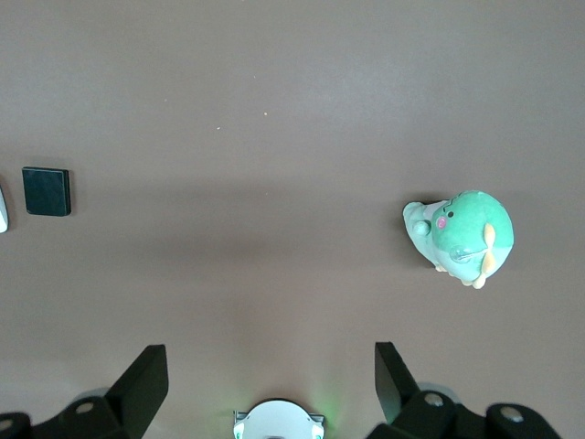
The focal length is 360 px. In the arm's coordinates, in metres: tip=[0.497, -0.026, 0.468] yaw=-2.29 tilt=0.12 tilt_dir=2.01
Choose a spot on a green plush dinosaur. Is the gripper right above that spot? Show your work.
Green plush dinosaur: pixel (459, 234)
Spot straight below the gripper: (299, 193)
Offset right in the picture ≈ 0.214 m
Offset up in the picture ≈ -0.028 m
Picture right, in the arm's axes = (cos(yaw), sin(yaw)) = (cos(-2.29), sin(-2.29)) = (-0.659, -0.752)
Picture up, in the arm's axes = (-sin(yaw), cos(yaw)) = (0.752, -0.659)
Move = offset right * picture right + offset up * picture up = 0.214 * (-0.659, -0.752) + (-0.028) * (0.752, -0.659) = (-0.162, -0.142) m
New position = tip + move = (0.497, -0.026) + (-0.162, -0.142) = (0.335, -0.168) m
Distance to move = sqrt((-0.162)^2 + (-0.142)^2) = 0.215 m
Lined up (within 0.02 m)? 0.215 >= 0.02, so no
